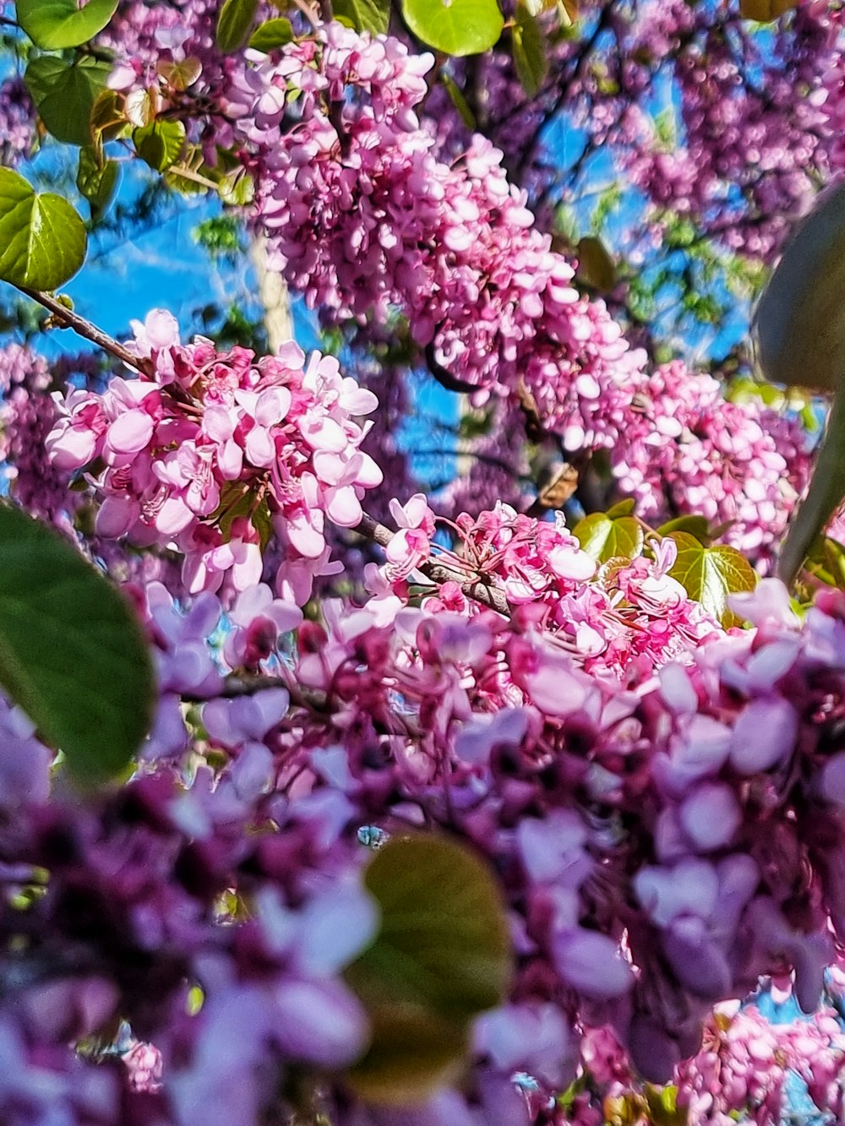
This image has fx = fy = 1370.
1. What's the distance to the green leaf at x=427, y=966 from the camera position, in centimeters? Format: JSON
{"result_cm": 19.3}
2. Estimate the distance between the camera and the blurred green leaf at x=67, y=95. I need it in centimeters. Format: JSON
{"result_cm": 48.0}
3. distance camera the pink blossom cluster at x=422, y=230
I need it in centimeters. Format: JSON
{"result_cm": 41.2}
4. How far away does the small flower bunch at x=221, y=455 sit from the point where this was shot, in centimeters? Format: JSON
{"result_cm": 31.7}
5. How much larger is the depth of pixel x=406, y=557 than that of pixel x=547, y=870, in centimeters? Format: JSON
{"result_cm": 14.1}
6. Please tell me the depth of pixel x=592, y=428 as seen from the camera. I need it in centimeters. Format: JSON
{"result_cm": 46.6}
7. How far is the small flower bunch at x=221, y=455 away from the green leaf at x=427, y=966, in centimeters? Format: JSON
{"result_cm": 15.6}
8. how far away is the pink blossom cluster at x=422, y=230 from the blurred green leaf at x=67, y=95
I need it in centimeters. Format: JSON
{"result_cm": 15.6}
